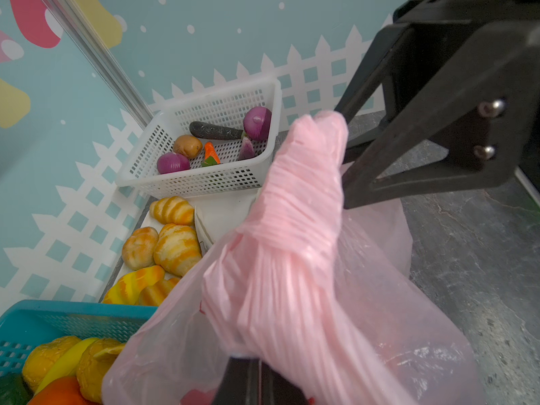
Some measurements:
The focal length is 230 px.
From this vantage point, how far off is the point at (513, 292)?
Roughly 27.3 cm.
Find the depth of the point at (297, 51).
Roughly 47.0 cm.
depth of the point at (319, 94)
Roughly 53.7 cm.
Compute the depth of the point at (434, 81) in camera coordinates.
Roughly 9.0 cm.
